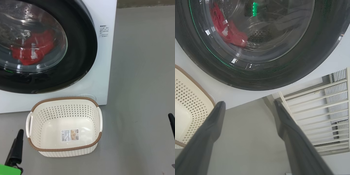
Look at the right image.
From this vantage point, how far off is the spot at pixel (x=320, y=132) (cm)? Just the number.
217.2
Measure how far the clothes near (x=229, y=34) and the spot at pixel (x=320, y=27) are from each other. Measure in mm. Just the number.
290
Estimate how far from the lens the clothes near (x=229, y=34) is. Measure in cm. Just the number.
42.7
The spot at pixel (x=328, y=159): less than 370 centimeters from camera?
yes
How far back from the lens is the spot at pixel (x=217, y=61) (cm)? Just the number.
38.8
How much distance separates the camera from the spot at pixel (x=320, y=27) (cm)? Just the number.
34.1
